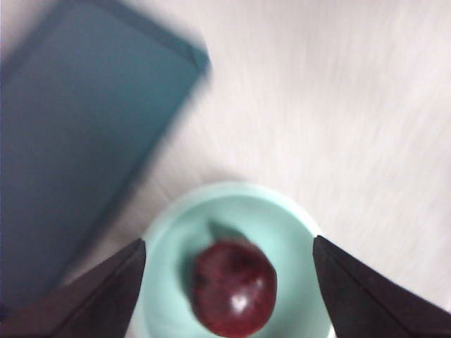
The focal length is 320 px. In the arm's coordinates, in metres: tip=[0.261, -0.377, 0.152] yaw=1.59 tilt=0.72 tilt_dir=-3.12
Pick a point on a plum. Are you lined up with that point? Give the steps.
Plum: pixel (234, 287)
Spot straight below the gripper: (234, 262)
Error right in the image: about 0.000 m
Error up in the image: about -0.014 m
Image right, in the arm's axes = (cos(yaw), sin(yaw)) = (cos(1.59), sin(1.59)) = (-0.019, 1.000)
Image up, in the arm's axes = (-sin(yaw), cos(yaw)) = (-1.000, -0.019)
Move = error right * image right + error up * image up = 0.000 * (-0.019, 1.000) + (-0.014) * (-1.000, -0.019) = (0.014, 0.000) m
Target = tip + move = (0.261, -0.377) + (0.014, 0.000) = (0.275, -0.377) m
Distance to move = sqrt(0.014^2 + 0.000^2) = 0.014 m
Lined up (within 0.02 m)? 0.014 < 0.02, so yes
